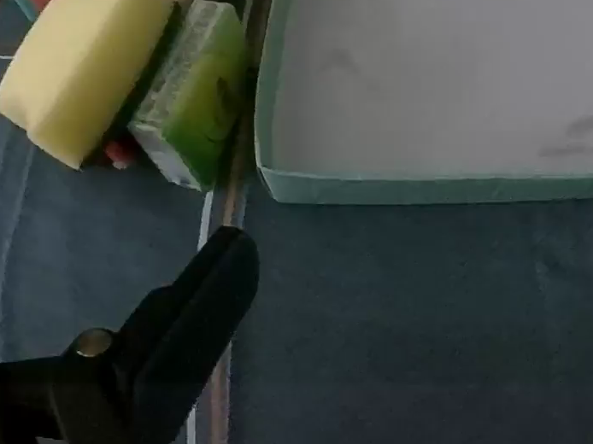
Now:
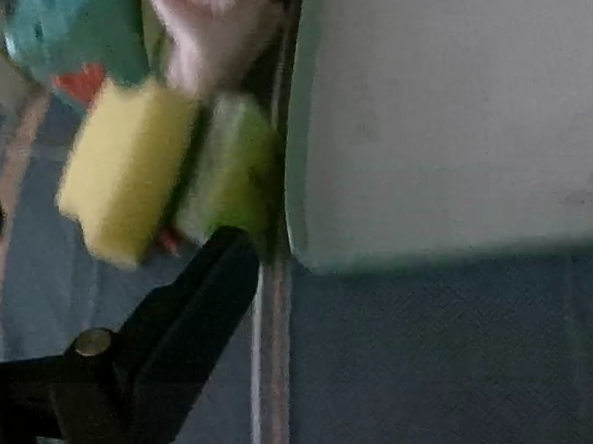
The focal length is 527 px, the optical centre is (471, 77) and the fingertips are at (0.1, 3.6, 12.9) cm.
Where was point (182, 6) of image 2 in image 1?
out of view
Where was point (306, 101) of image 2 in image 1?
[282, 26]
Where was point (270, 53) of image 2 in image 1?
out of view
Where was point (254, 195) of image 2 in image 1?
[219, 106]
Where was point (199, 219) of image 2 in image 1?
[160, 117]
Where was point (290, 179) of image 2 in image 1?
[262, 92]
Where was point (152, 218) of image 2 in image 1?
[106, 113]
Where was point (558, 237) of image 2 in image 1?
[532, 182]
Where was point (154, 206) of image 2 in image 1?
[111, 100]
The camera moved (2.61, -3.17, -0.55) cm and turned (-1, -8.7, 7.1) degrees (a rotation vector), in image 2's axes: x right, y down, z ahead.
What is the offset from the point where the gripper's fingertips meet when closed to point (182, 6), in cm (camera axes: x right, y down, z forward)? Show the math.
Match in image 1: out of view, so can't triangulate
Depth ≈ 21.9 cm
Right of the camera ≈ -13.6 cm
Down from the camera ≈ -3.3 cm
Offset = (right, down, depth) - fingertips = (-13.6, -3.3, 21.9) - (0.1, 3.6, 12.9) = (-13.7, -6.9, 9.0) cm
Between the fingers? no
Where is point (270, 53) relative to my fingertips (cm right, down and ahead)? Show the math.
Match in image 1: out of view, so can't triangulate
Depth ≈ 28.2 cm
Right of the camera ≈ -11.3 cm
Down from the camera ≈ -1.4 cm
Offset = (right, down, depth) - fingertips = (-11.3, -1.4, 28.2) - (0.1, 3.6, 12.9) = (-11.4, -5.0, 15.3) cm
Between the fingers? no
